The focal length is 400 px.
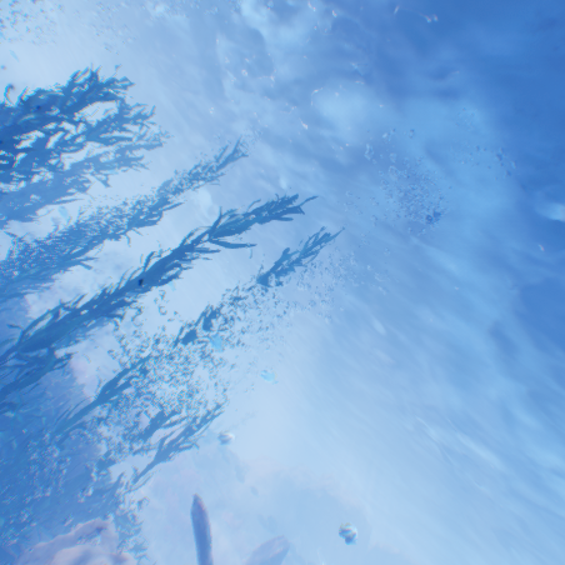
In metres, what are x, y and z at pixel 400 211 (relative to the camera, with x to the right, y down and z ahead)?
(4.28, -2.58, 13.89)

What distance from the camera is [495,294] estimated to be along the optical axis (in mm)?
12646

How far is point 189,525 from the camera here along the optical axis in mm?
22957

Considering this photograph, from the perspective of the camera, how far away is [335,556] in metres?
31.5

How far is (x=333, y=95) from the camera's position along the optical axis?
42.8ft

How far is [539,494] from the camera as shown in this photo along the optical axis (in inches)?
704

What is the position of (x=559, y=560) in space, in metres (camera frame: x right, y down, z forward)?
(13.63, 13.49, 20.08)

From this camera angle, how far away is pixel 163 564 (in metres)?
20.1

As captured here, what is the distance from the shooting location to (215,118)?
69.4 feet

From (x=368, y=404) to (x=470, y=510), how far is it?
8504 millimetres

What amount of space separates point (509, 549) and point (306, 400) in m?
22.1

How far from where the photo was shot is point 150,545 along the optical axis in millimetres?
19314

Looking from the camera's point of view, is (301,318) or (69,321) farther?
(301,318)

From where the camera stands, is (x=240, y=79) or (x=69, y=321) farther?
(x=240, y=79)

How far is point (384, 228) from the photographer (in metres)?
15.2

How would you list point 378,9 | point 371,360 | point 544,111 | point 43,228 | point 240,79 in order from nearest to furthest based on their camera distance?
point 544,111 < point 378,9 < point 240,79 < point 371,360 < point 43,228

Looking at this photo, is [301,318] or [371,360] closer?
[371,360]

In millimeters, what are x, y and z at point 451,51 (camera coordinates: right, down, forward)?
(4129, -5620, 8893)

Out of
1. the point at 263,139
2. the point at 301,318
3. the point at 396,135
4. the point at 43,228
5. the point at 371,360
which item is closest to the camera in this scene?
the point at 396,135

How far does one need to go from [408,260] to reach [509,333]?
4.30 m

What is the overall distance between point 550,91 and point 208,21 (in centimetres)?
1423

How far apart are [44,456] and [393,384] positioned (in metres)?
18.7

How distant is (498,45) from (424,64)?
2025 millimetres
